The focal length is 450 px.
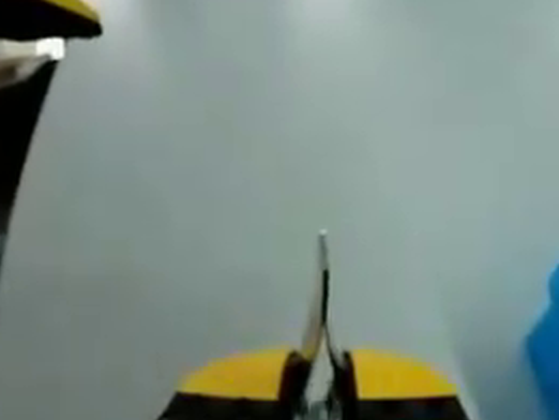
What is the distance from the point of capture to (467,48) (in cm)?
31.1

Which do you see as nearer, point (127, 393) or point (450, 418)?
point (450, 418)

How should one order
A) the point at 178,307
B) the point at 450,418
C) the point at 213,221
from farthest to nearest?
the point at 213,221 > the point at 178,307 > the point at 450,418

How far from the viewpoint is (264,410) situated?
80 millimetres

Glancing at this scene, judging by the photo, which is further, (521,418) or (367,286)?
(367,286)

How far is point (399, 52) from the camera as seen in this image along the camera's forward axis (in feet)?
1.04

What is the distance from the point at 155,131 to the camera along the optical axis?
0.955ft

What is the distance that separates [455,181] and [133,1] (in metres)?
0.38

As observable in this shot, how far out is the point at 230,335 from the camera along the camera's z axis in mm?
200

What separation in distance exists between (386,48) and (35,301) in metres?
0.29

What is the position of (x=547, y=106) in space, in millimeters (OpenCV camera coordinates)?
(180, -64, 263)

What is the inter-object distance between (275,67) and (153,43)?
0.12 meters

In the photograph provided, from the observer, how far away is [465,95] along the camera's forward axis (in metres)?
0.28

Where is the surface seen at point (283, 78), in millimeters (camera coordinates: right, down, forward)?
(2, -92, 311)

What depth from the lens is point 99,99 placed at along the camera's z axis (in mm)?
322

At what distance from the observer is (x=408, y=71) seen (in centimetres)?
30.0

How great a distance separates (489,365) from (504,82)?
0.664 feet
